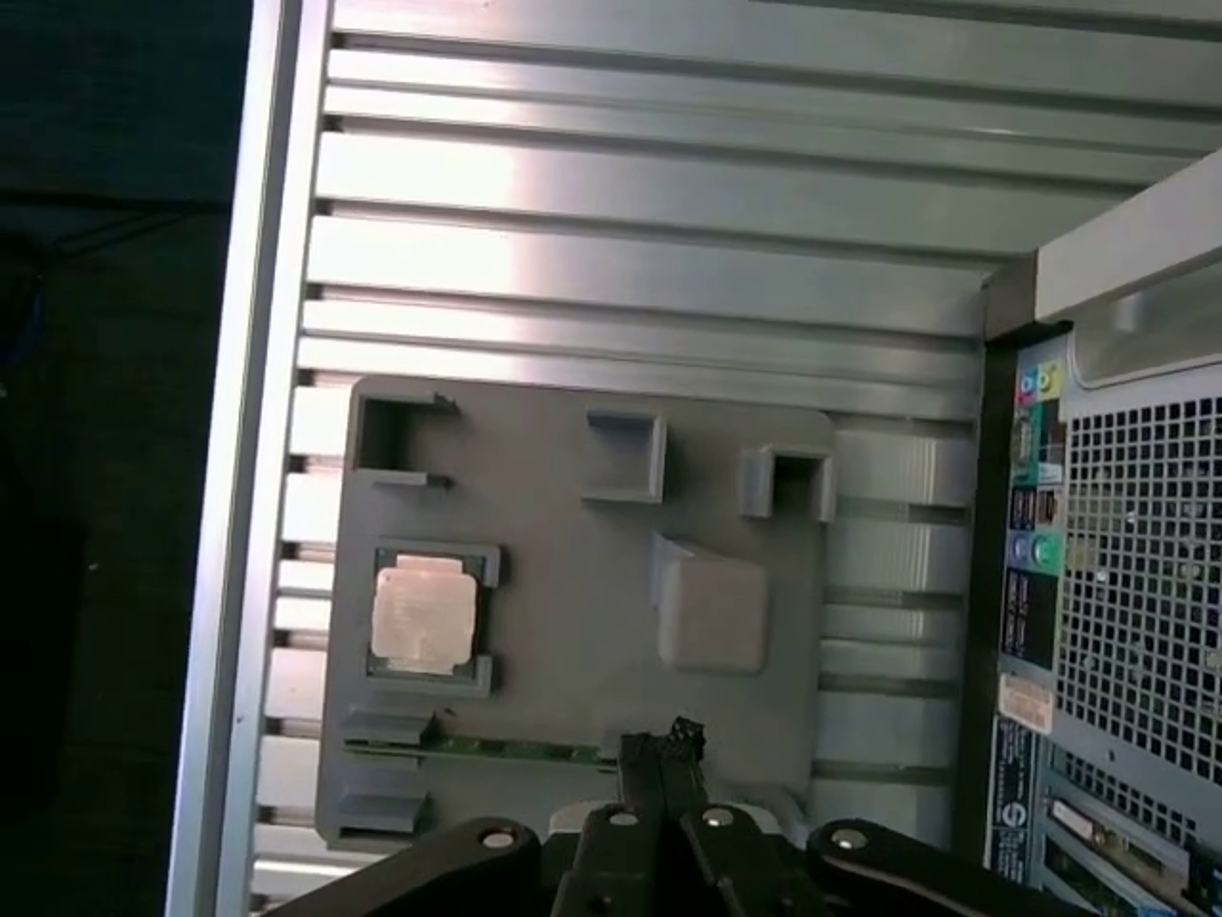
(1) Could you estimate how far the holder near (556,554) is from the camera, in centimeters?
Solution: 33.5
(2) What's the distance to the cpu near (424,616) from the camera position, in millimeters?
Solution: 318
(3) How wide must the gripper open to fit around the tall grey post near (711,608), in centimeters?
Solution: 2.9
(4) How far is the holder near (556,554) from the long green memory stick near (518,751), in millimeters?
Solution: 85
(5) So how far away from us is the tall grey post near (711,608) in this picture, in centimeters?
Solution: 19.6
